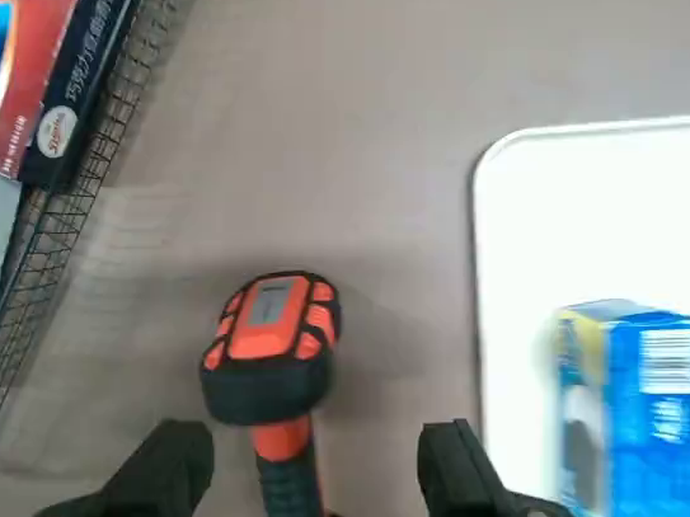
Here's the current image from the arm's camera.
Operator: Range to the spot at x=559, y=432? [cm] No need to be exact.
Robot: ~30 cm
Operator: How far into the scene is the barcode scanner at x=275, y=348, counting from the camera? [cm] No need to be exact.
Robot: ~22 cm
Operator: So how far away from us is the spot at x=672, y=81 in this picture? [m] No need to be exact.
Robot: ~0.29 m
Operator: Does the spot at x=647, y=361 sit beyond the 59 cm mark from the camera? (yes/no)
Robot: no
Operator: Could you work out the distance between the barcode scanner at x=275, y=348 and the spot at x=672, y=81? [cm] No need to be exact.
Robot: ~27 cm
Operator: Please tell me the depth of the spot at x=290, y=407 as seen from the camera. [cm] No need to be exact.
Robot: ~21 cm
